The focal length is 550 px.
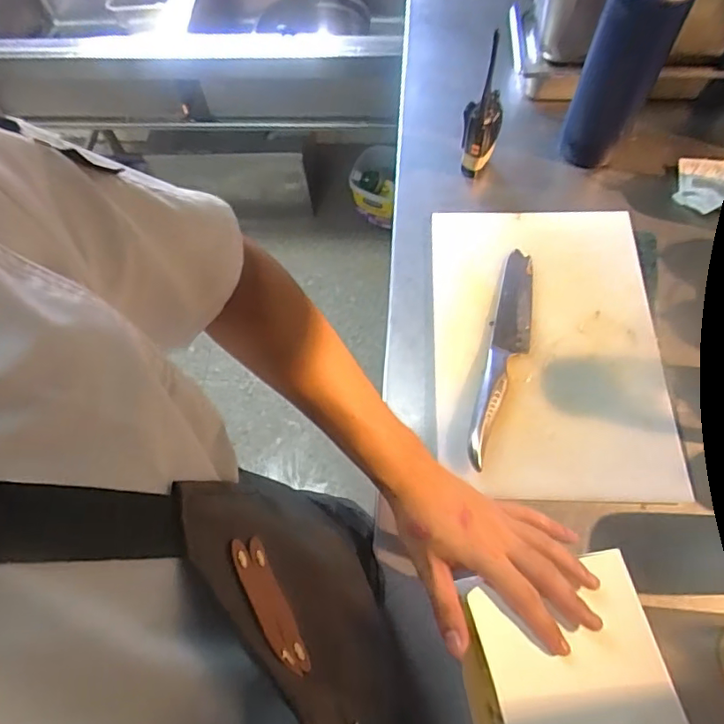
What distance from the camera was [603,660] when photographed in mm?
431

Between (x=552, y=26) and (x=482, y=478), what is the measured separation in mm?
652

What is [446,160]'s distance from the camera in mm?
810

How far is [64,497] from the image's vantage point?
0.19m

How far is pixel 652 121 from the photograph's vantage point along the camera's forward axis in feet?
2.75

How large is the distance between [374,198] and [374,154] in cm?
16.7

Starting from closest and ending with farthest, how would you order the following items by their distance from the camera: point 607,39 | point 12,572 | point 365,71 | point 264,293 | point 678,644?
point 12,572 < point 264,293 < point 678,644 < point 607,39 < point 365,71

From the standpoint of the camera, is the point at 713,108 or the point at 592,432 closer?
the point at 592,432

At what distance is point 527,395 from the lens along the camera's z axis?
631 mm

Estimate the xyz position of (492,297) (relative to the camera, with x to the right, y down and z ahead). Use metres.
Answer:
(0.161, -0.079, 0.678)

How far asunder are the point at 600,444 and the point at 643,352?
0.428 feet

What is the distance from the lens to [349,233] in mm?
1897

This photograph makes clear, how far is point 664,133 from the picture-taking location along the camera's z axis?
850mm

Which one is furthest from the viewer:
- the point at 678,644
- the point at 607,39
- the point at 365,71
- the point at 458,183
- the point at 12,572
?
the point at 365,71

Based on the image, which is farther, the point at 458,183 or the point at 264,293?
the point at 458,183

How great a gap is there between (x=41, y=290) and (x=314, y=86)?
1.22 m

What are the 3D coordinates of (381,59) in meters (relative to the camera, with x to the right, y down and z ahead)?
(0.042, -0.644, 1.168)

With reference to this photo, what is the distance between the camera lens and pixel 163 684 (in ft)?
0.63

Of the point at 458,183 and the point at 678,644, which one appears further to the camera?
the point at 458,183

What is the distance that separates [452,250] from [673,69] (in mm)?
440

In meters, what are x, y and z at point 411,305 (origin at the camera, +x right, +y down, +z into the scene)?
(0.065, -0.074, 0.724)

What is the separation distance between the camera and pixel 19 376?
18.2 cm

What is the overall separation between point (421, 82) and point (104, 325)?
850 millimetres
